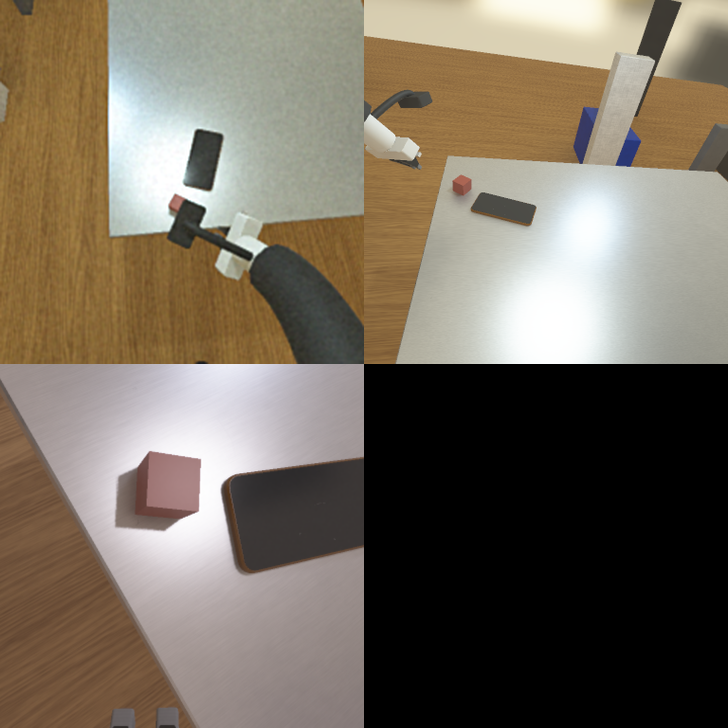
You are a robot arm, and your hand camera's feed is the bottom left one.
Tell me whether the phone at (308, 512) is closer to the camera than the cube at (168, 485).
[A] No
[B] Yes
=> [A]
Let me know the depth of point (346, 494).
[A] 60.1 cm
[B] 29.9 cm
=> [B]
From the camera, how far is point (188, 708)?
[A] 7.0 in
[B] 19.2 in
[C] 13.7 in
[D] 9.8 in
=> [D]
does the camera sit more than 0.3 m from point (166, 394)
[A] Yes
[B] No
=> [B]
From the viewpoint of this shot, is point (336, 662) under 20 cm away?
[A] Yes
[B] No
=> [B]
